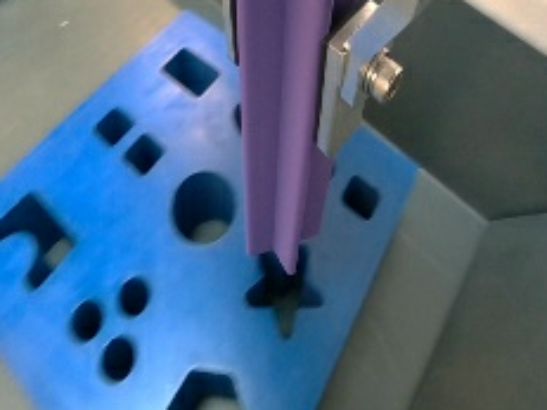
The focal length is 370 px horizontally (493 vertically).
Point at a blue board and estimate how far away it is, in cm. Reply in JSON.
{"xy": [105, 287], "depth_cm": 21.6}
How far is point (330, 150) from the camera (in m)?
0.136
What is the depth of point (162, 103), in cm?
28.5
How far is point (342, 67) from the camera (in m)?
0.113
